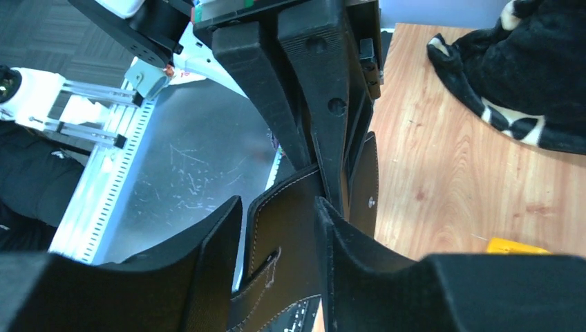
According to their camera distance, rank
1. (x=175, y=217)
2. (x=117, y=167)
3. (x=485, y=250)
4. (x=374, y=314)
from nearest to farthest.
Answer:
(x=374, y=314), (x=485, y=250), (x=175, y=217), (x=117, y=167)

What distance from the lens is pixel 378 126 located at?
0.56 meters

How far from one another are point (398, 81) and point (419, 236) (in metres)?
0.29

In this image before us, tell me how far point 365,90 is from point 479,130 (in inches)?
17.97

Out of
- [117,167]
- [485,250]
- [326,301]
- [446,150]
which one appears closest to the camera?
[326,301]

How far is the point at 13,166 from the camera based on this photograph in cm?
74.0

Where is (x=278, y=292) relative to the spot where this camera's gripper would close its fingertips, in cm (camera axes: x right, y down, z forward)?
(-0.1, 5.3, 1.9)

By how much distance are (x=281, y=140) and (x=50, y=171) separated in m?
0.84

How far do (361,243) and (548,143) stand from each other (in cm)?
52.8

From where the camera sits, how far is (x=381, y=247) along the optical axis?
0.08 m

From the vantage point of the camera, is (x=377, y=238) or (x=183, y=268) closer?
(x=183, y=268)

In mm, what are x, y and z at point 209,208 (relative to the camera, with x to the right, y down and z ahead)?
(-162, 88, 593)

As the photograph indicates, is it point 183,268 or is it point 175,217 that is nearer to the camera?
point 183,268

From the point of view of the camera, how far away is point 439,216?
1.595 ft

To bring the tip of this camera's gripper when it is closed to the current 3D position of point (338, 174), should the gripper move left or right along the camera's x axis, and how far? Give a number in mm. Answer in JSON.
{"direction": "right", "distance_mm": 31}

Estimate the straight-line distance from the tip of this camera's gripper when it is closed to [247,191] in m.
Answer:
0.44

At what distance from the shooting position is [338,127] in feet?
0.45

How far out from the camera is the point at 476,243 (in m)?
0.46

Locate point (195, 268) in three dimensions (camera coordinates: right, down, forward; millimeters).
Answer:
(-24, 26, 74)

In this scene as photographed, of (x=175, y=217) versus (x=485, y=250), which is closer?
(x=485, y=250)

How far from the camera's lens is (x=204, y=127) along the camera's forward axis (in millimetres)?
652

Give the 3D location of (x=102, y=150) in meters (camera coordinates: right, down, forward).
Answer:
(-0.449, -0.033, 0.707)

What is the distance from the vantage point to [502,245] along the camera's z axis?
0.41 meters

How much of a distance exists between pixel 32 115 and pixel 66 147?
4.30 inches

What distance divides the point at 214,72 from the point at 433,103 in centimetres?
39.3

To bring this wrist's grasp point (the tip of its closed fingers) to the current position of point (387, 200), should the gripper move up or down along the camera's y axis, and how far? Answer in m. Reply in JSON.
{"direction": "down", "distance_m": 0.043}

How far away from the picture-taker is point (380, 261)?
2.78 inches
